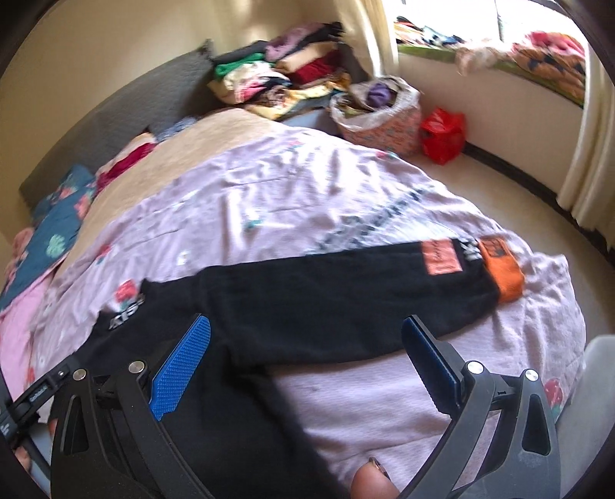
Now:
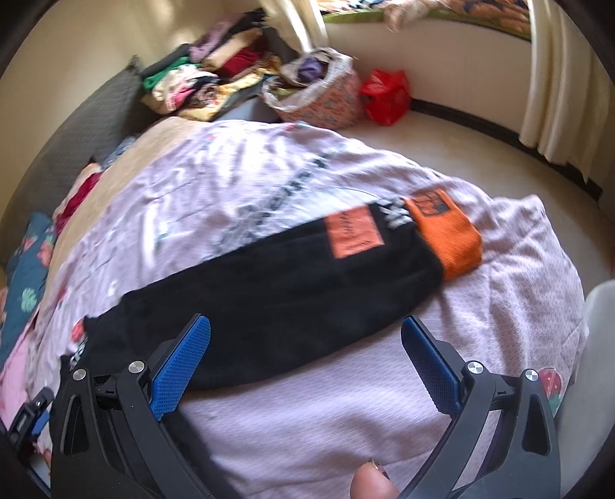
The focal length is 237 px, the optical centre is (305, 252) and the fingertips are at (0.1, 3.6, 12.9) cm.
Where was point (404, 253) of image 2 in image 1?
[475, 280]
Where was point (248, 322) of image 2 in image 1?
[357, 311]
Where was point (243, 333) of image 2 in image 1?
[352, 320]
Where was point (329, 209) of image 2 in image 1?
[422, 235]
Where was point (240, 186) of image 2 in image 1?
[342, 197]
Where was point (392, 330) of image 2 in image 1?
[464, 331]
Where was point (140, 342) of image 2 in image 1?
[226, 315]
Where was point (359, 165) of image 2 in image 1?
[445, 206]
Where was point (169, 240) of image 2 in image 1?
[265, 227]
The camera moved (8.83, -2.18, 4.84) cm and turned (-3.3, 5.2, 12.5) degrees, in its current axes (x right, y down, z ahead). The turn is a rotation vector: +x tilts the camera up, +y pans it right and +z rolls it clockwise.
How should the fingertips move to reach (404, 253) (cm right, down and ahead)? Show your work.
Match in image 1: (475, 280)
Lens distortion: too large to triangulate
Estimated depth ~ 17.4 cm
Right of the camera ~ 7.8 cm
Down from the camera ~ 0.1 cm
Offset = (right, down, depth) - fingertips = (7.8, 0.1, 17.4) - (0.1, 3.6, 12.9) = (7.7, -3.5, 4.5) cm
If I closed now, would that point be between the fingertips? no
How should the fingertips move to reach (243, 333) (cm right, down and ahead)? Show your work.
Match in image 1: (352, 320)
Lens distortion: too large to triangulate
Estimated depth ~ 17.9 cm
Right of the camera ~ -5.0 cm
Down from the camera ~ 6.6 cm
Offset = (right, down, depth) - fingertips = (-5.0, 6.6, 17.9) - (0.1, 3.6, 12.9) = (-5.1, 3.0, 5.0) cm
If I closed now, would that point be between the fingertips? no
